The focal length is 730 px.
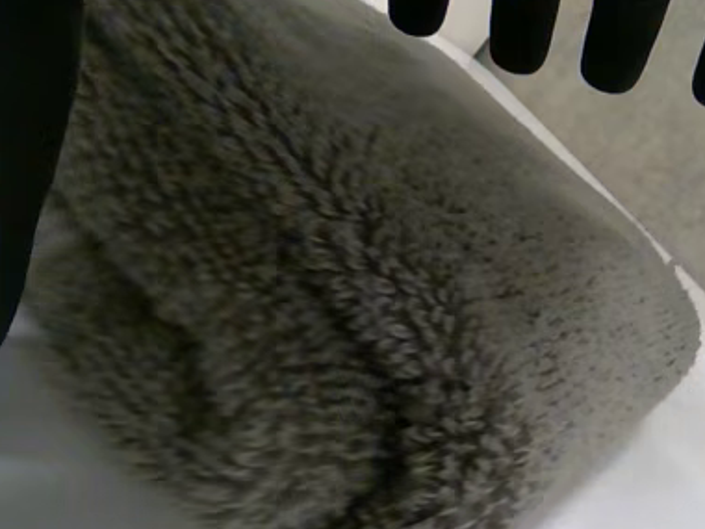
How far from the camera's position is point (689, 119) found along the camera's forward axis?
2.419ft

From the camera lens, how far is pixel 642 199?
29.74 inches

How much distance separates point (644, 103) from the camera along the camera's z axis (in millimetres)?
777

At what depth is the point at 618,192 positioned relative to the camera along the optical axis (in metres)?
0.78
